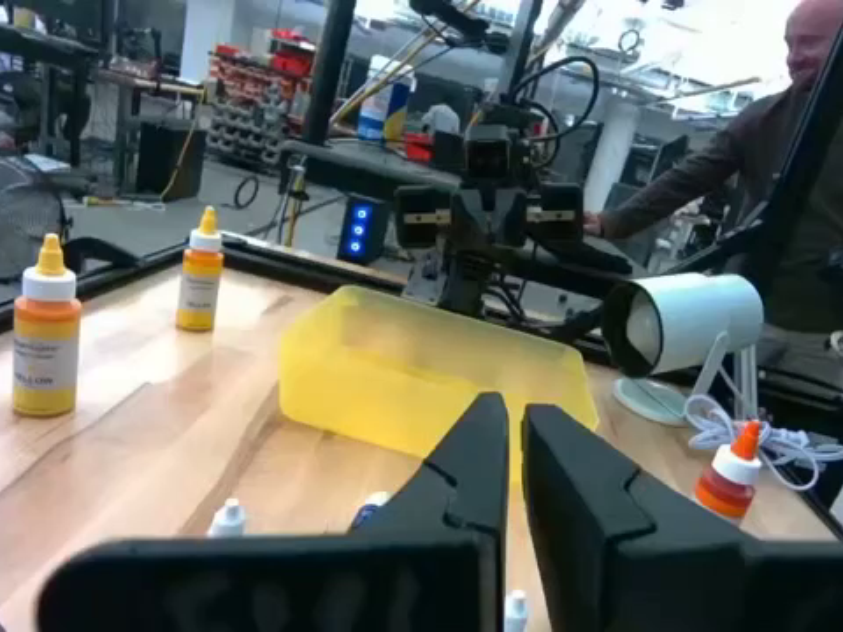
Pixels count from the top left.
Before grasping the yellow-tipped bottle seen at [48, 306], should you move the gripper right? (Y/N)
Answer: N
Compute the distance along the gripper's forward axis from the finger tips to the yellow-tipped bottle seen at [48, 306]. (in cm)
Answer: 20.7
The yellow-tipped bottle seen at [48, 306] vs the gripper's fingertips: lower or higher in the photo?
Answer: higher
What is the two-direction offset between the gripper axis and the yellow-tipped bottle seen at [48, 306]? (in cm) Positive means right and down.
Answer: [-25.0, 4.6]
